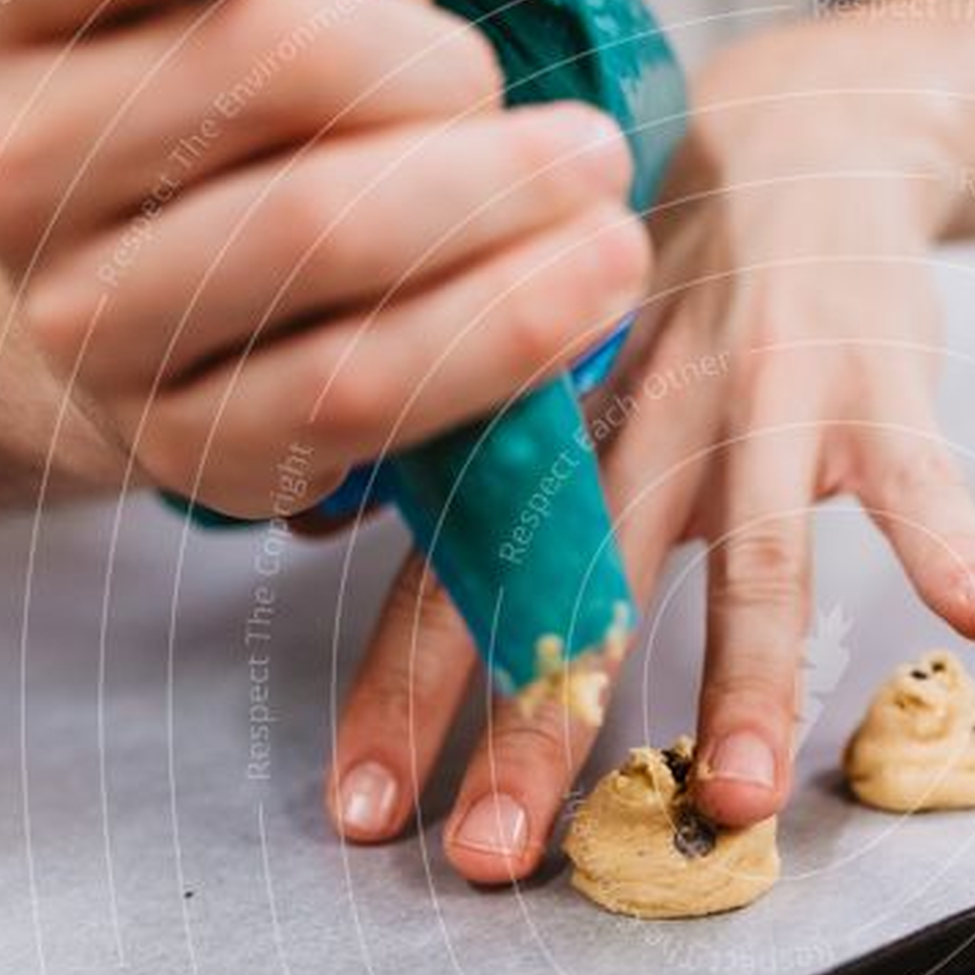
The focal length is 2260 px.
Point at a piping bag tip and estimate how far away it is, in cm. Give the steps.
Pixel: (525, 547)
Edge pixels: (484, 421), (591, 722)
Size in the image = √((591 − 484)² + (722 − 421)²) = 319 px
Actual size ≈ 5.7 cm
Depth = focal length × actual size ÷ size in the image = 2260 × 5.7 ÷ 319 = 40.4 cm
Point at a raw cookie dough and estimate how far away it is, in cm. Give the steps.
Pixel: (665, 845)
Edge pixels: (574, 815), (776, 883)
Size in the image = √((776 − 574)² + (883 − 815)²) = 213 px
Actual size ≈ 4.1 cm
Depth = focal length × actual size ÷ size in the image = 2260 × 4.1 ÷ 213 = 43.5 cm
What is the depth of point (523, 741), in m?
0.455
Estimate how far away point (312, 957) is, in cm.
42.3
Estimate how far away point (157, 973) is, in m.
0.417
